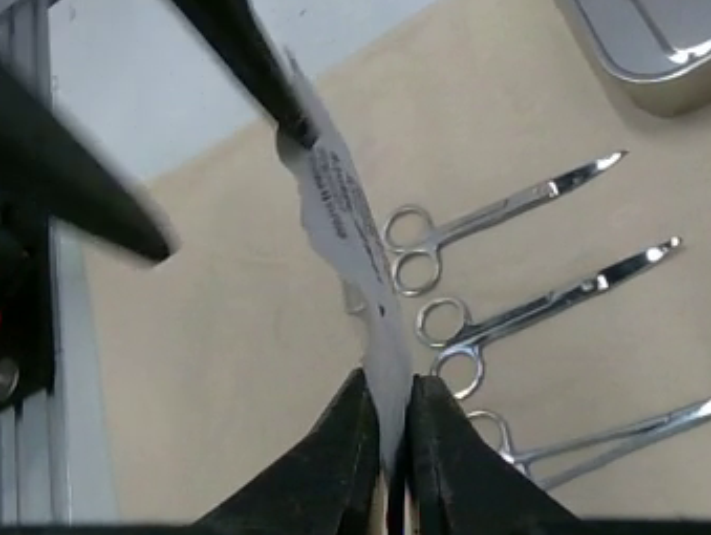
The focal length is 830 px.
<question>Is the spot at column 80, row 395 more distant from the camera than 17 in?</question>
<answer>Yes</answer>
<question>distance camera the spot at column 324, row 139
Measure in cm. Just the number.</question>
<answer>17.5</answer>
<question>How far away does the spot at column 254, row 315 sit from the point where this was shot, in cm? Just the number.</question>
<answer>47.7</answer>
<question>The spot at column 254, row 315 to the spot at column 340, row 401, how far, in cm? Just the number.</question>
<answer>35.7</answer>
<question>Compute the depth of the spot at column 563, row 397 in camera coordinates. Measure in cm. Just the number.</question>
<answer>36.8</answer>
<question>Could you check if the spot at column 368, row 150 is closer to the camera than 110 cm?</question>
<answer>Yes</answer>
